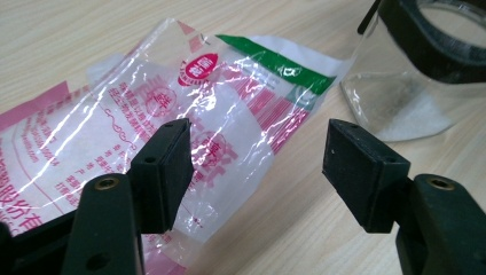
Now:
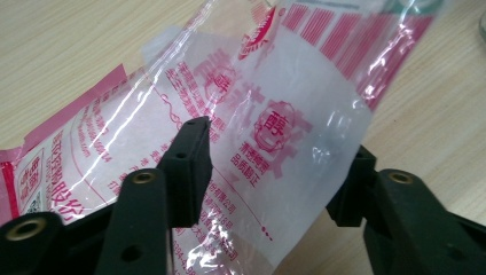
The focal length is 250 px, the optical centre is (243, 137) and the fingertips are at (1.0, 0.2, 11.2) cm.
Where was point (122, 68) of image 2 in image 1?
[65, 85]
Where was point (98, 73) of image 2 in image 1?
[29, 82]
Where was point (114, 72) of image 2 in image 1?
[56, 88]
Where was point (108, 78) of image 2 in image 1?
[50, 93]
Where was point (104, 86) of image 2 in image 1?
[47, 100]
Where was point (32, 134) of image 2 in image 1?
out of view
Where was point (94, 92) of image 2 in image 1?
[35, 104]
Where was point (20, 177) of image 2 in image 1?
out of view
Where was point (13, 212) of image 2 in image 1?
out of view
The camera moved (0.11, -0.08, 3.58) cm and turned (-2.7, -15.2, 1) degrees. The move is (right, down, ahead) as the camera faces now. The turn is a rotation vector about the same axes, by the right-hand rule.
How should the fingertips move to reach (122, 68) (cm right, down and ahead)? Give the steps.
Same point in image 1: (65, 85)
Lens distortion: small
Corrected for the turn = (65, 85) rotated by (2.7, 15.2, -1) degrees = (149, 83)
Parallax in x = 149 - 122 = 27 px
Pixels from centre = 149 - 243 = -94 px
Depth = (focal length * move right - pixels from centre * move ahead) / parallax = (250 * 0.11 - (-94) * 3.58) / 27 = (27.5 - (-336.52)) / 27 = 364.02 / 27 = 13.5 cm
Right of the camera = (x - centre x) * depth / focal length = (122 - 243) * 13.5 / 250 = -6.5 cm
Down from the camera = (y - centre y) * depth / focal length = (68 - 137) * 13.5 / 250 = -3.7 cm
From the fingertips = (right, down, depth) - fingertips = (-6.5, -3.7, 13.5) - (1.0, 0.2, 11.2) = (-7.5, -3.9, 2.3) cm
Between the fingers? no
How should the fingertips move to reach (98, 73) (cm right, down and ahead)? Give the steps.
Same point in image 1: (29, 82)
Lens distortion: small
Corrected for the turn = (29, 82) rotated by (2.7, 15.2, -1) degrees = (122, 82)
Parallax in x = 122 - 98 = 24 px
Pixels from centre = 122 - 243 = -121 px
Depth = (focal length * move right - pixels from centre * move ahead) / parallax = (250 * 0.11 - (-121) * 3.58) / 24 = (27.5 - (-433.18)) / 24 = 460.68 / 24 = 19.2 cm
Right of the camera: about -11.3 cm
Down from the camera: about -5.0 cm
From the fingertips = (right, down, depth) - fingertips = (-11.3, -5.0, 19.2) - (1.0, 0.2, 11.2) = (-12.3, -5.2, 8.0) cm
Between the fingers? no
